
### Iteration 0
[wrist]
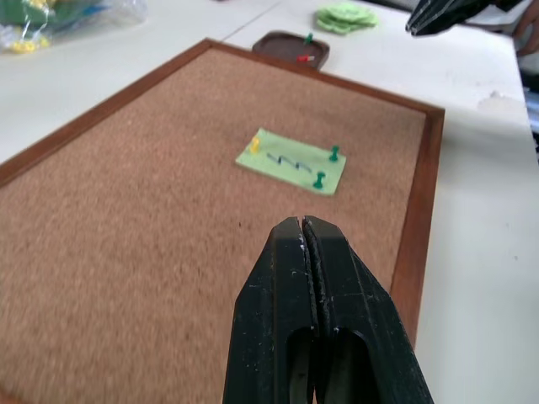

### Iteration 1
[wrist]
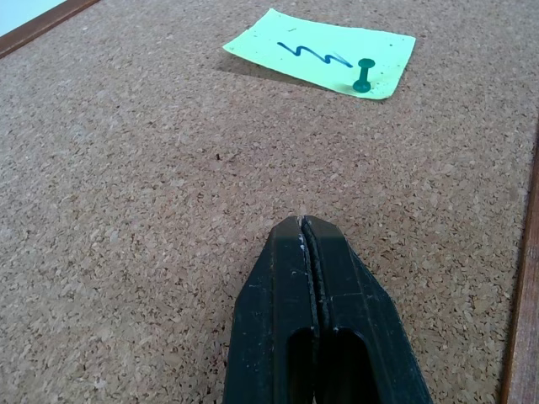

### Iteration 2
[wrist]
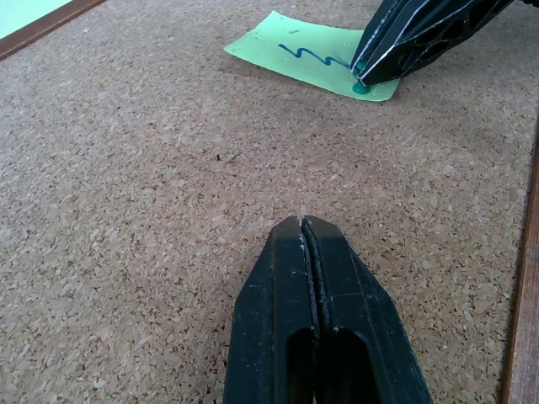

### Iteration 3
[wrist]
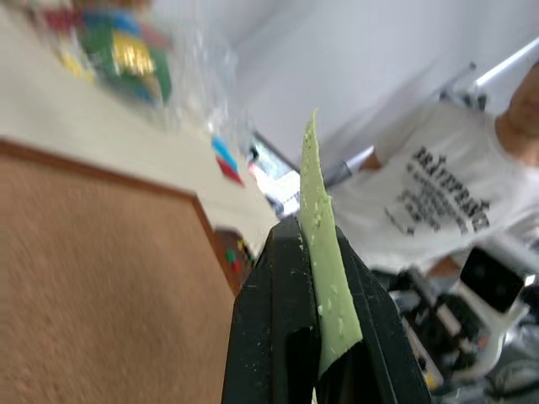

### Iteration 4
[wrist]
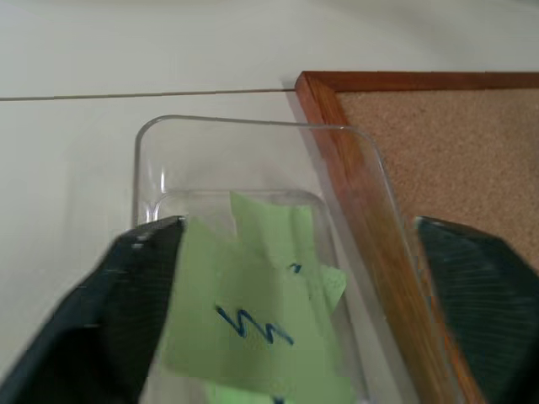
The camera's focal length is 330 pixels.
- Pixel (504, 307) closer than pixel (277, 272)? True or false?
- True.
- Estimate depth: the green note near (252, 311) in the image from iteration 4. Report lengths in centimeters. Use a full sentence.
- The green note near (252, 311) in the image from iteration 4 sits 14.1 centimeters from the camera.
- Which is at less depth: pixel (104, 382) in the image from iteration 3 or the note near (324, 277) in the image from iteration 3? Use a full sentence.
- In the comparison between pixel (104, 382) in the image from iteration 3 and the note near (324, 277) in the image from iteration 3, the closer to the camera is the note near (324, 277) in the image from iteration 3.
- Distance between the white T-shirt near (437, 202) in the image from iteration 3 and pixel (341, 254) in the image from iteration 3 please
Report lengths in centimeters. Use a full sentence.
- The white T-shirt near (437, 202) in the image from iteration 3 and pixel (341, 254) in the image from iteration 3 are 87.1 centimeters apart.
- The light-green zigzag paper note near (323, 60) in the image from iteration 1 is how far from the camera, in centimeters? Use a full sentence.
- The distance between the lens and the light-green zigzag paper note near (323, 60) in the image from iteration 1 is 16.1 centimeters.
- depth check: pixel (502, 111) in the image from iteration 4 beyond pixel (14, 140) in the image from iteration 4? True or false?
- True.
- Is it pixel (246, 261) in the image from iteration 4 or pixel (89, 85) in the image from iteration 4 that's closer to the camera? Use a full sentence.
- Between pixel (246, 261) in the image from iteration 4 and pixel (89, 85) in the image from iteration 4, the one more in the foreground is pixel (246, 261) in the image from iteration 4.
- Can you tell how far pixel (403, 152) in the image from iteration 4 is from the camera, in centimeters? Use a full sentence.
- Judging by eye, pixel (403, 152) in the image from iteration 4 is 21.3 centimeters from the camera.
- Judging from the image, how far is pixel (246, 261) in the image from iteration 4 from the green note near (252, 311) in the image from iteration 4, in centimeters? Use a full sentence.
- In the real scene, pixel (246, 261) in the image from iteration 4 and the green note near (252, 311) in the image from iteration 4 are separated by 2.3 centimeters, point to point.
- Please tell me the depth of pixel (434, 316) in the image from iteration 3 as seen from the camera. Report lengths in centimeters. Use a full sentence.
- Pixel (434, 316) in the image from iteration 3 has a depth from the camera of 24.7 centimeters.
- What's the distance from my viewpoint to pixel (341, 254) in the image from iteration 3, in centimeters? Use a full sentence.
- The distance between the lens and pixel (341, 254) in the image from iteration 3 is 7.1 centimeters.
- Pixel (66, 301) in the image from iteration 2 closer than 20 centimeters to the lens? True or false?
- True.
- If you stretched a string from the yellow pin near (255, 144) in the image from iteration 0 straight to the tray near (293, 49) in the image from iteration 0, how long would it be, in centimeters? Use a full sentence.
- A string stretched from the yellow pin near (255, 144) in the image from iteration 0 to the tray near (293, 49) in the image from iteration 0 would measure 21.2 centimeters.
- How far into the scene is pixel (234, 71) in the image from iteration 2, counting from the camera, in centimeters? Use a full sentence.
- Pixel (234, 71) in the image from iteration 2 sits 16.2 centimeters from the camera.
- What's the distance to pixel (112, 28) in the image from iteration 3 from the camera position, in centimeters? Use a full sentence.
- The depth at pixel (112, 28) in the image from iteration 3 is 38.0 centimeters.
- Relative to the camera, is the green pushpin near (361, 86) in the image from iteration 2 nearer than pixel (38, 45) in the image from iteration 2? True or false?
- True.
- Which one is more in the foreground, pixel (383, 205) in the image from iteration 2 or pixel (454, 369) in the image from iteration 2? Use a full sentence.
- Looking at pixel (383, 205) in the image from iteration 2 and pixel (454, 369) in the image from iteration 2, what sits nearer the lens is pixel (454, 369) in the image from iteration 2.
